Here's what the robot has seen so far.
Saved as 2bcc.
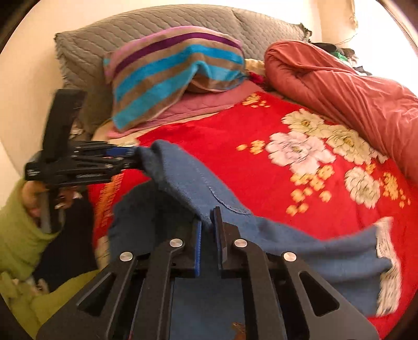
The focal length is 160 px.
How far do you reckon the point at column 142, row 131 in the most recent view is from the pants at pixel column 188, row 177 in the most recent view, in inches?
around 16.8 inches
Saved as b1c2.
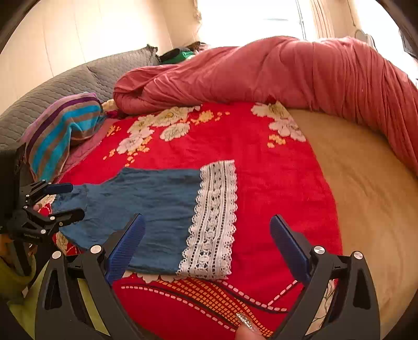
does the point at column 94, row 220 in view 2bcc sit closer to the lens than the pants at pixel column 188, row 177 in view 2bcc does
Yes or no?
no
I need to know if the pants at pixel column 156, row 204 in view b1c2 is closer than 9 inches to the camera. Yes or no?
no
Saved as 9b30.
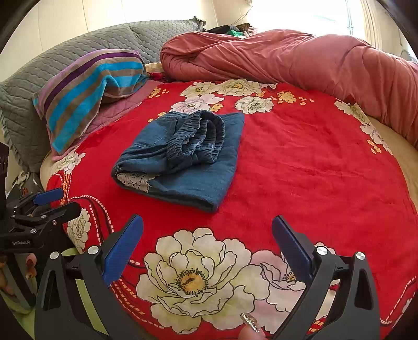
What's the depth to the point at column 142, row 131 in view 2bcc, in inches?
around 19.4 inches
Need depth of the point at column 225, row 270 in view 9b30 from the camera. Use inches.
around 5.2 inches
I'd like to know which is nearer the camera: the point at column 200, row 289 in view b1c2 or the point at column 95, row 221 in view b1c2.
the point at column 200, row 289 in view b1c2
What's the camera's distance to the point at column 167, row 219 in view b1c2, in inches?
around 9.8 inches
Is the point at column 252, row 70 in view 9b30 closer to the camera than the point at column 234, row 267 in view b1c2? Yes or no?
no
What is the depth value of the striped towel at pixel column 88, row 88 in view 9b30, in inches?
around 17.6 inches
